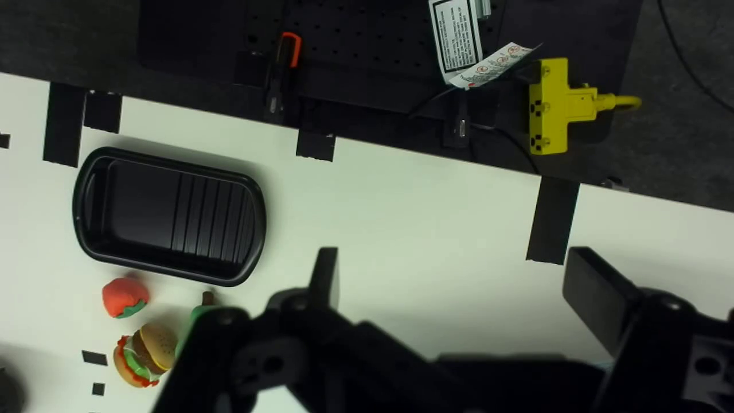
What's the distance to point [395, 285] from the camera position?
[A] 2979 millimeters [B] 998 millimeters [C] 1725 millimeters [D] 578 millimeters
[D]
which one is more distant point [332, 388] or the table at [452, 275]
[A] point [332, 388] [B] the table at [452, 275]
[B]
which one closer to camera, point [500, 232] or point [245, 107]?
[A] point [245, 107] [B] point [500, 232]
[B]
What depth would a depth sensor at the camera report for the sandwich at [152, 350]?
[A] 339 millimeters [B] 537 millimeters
[B]
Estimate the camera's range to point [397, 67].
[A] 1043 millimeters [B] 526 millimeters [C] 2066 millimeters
[B]
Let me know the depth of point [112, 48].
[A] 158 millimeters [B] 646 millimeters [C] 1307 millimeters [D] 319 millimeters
[C]
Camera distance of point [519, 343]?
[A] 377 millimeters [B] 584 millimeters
[B]
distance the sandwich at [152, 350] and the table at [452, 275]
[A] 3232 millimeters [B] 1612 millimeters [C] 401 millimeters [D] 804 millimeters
[C]
